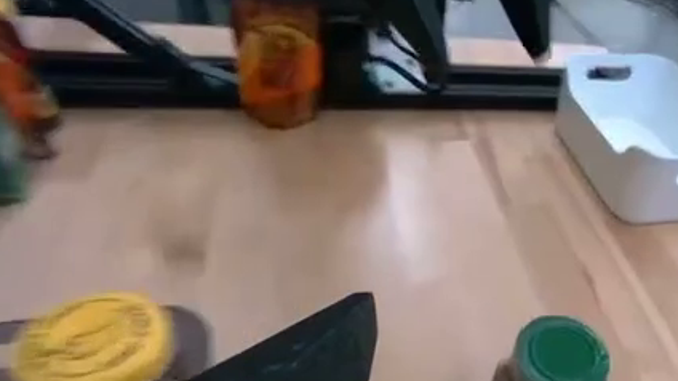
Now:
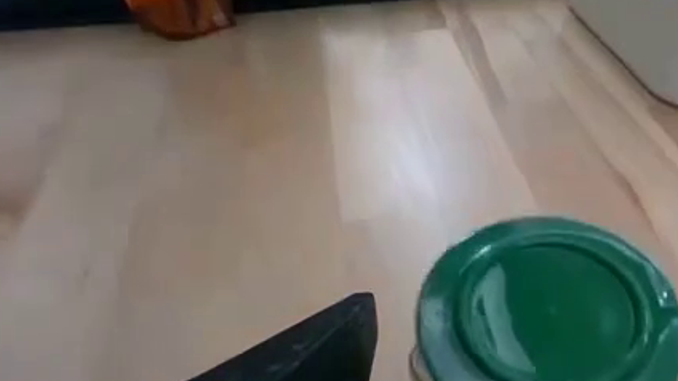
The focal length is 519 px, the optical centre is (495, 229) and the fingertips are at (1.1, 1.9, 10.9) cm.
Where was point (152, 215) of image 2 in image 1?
[287, 267]
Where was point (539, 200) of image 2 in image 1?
[531, 279]
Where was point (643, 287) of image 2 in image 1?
[596, 347]
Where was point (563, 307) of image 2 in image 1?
[564, 353]
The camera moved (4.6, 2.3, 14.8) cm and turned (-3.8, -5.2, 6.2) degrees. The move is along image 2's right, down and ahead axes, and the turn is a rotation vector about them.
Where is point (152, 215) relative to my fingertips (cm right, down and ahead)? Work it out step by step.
Same point in image 1: (287, 267)
Lens distortion: small
Without the rotation = (287, 267) rotated by (3.8, 5.2, -6.2) degrees = (344, 251)
Shift in x = 344 - 152 = 192 px
Pixels from centre = 344 - 495 = -151 px
Depth = (focal length * move right - pixels from centre * move ahead) / shift = (519 * 4.6 - (-151) * 14.8) / 192 = (2387.4 - (-2234.8)) / 192 = 4622.2 / 192 = 24.1 cm
Right of the camera ≈ -16.1 cm
Down from the camera ≈ -0.7 cm
From the fingertips = (right, down, depth) - fingertips = (-16.1, -0.7, 24.1) - (1.1, 1.9, 10.9) = (-17.2, -2.6, 13.2) cm
Between the fingers? no
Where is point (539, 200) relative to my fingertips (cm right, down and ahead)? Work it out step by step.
Same point in image 1: (531, 279)
Lens distortion: small
Without the rotation = (531, 279) rotated by (3.8, 5.2, -6.2) degrees = (582, 238)
Shift in x = 582 - 539 = 43 px
Pixels from centre = 582 - 495 = 87 px
Depth = (focal length * move right - pixels from centre * move ahead) / shift = (519 * 4.6 - 87 * 14.8) / 43 = (2387.4 - 1287.6) / 43 = 1099.8 / 43 = 25.6 cm
Right of the camera = (x - centre x) * depth / focal length = (539 - 495) * 25.6 / 519 = 2.2 cm
Down from the camera = (y - centre y) * depth / focal length = (200 - 229) * 25.6 / 519 = -1.4 cm
From the fingertips = (right, down, depth) - fingertips = (2.2, -1.4, 25.6) - (1.1, 1.9, 10.9) = (1.1, -3.3, 14.7) cm
Between the fingers? no
